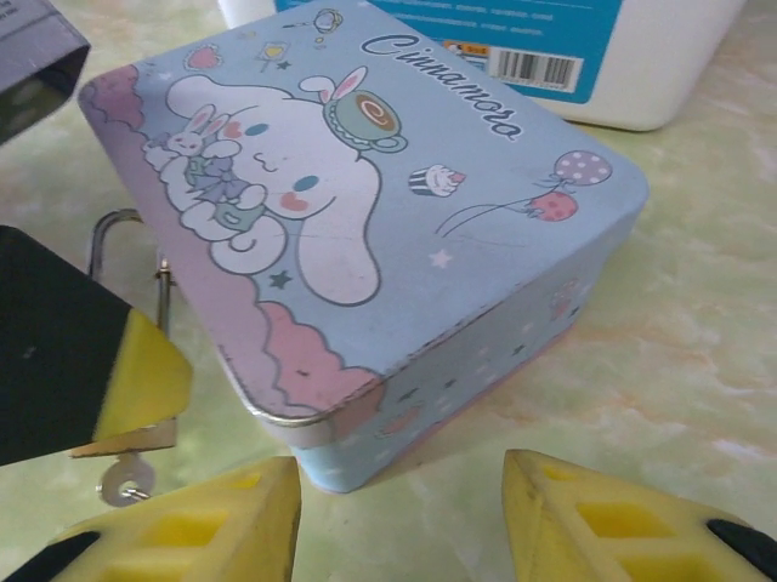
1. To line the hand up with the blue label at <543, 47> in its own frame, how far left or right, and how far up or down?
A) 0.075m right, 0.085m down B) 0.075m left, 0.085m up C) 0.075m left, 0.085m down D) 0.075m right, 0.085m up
D)
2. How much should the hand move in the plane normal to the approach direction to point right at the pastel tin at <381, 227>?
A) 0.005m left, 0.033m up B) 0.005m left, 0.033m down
A)
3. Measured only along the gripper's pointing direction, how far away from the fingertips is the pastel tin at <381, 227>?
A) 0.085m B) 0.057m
B)
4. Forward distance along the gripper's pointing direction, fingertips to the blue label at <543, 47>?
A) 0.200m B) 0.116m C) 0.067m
A)
